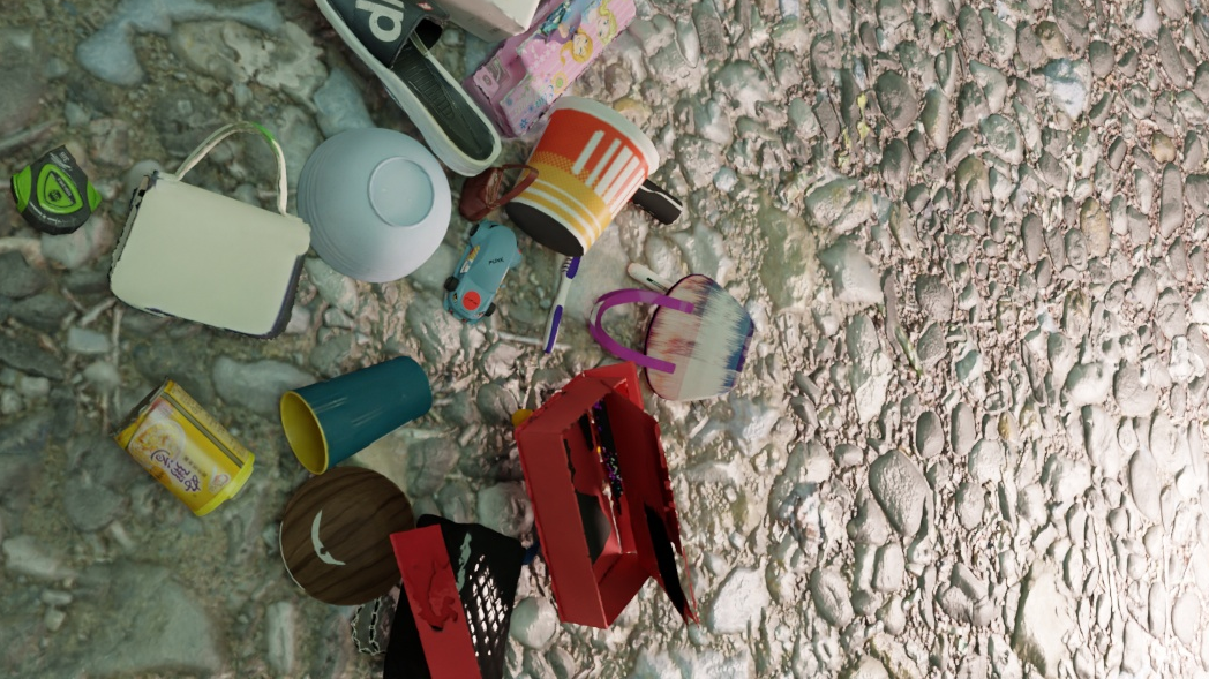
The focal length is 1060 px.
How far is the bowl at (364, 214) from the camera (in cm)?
98.4
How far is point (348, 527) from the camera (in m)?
0.92
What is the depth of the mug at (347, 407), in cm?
95.1
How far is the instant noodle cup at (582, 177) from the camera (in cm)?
106.8
